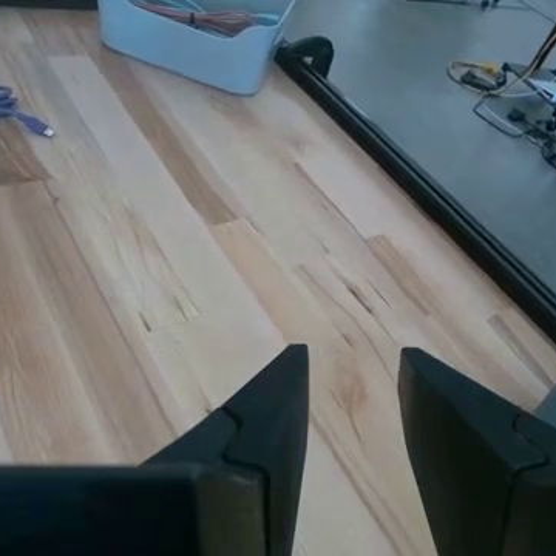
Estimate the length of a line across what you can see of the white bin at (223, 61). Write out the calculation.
Actual span ≈ 18.0 cm
Opposite edges: (110, 47), (275, 47)
Apparent span = 275 - 110 = 165 px
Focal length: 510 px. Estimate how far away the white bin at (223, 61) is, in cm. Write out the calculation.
Distance = focal length × actual span / apparent span = 510 × 18.0 / 165 = 55.6 cm
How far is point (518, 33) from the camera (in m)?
4.37
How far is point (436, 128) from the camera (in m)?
2.75
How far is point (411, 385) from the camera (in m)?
0.10
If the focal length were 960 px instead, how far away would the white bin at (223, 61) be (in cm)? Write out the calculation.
Distance = focal length × actual span / apparent span = 960 × 18.0 / 165 = 104.7 cm
